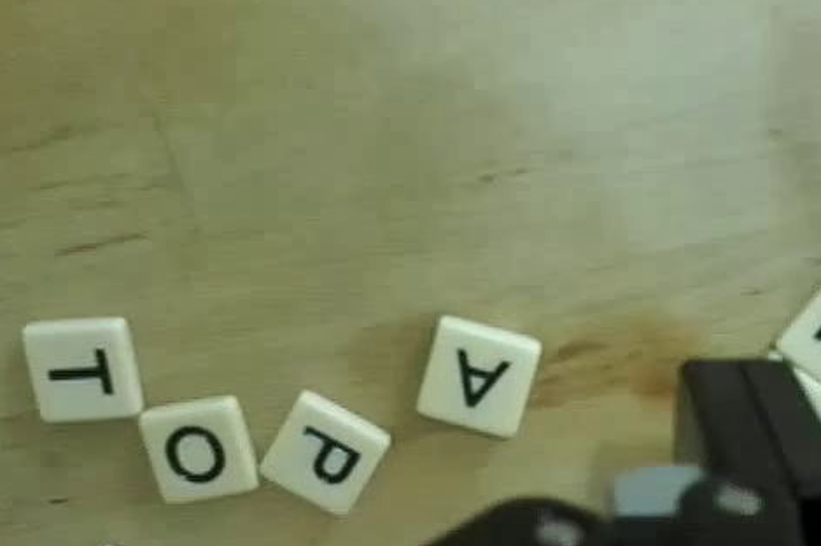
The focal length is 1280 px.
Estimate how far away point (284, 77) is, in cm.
21.7
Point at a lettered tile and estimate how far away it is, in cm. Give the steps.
Position in the image: (477, 385)
Endpoints: (428, 363), (529, 391)
Span in pixels = √((529 - 428)² + (391 - 363)²) = 105 px
Actual span ≈ 1.9 cm
Distance = focal length · actual span / span in pixels = 1280 · 1.9 / 105 = 23.2 cm
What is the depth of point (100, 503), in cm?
24.7
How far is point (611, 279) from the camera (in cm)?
22.7
